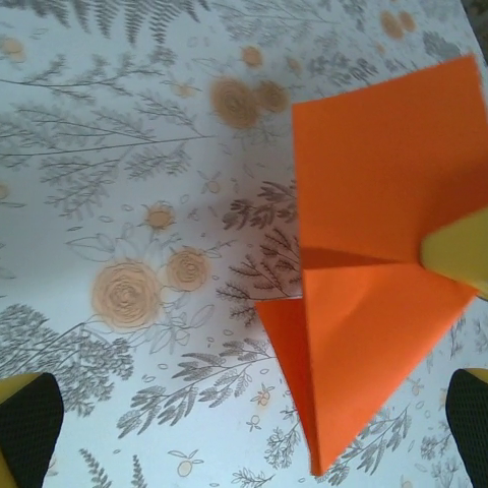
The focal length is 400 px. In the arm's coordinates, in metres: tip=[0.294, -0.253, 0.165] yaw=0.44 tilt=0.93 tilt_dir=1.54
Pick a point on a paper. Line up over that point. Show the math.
Paper: at (374, 276)
Going straight down, the gripper lands at: (111, 388)
Error right in the picture ≈ 0.091 m
Error up in the picture ≈ 0.049 m
Picture right, in the arm's axes = (cos(yaw), sin(yaw)) = (cos(0.44), sin(0.44)) = (0.905, 0.426)
Picture up, in the arm's axes = (-sin(yaw), cos(yaw)) = (-0.426, 0.905)
Move = error right × picture right + error up × picture up = 0.091 × (0.905, 0.426) + 0.049 × (-0.426, 0.905) = (0.061, 0.083) m
Goal = tip + move = (0.294, -0.253) + (0.061, 0.083) = (0.355, -0.170) m
Length of the move = √(0.061² + 0.083²) = 0.103 m
Lined up before the move (within 0.02 m)? 0.103 ≥ 0.02, so no
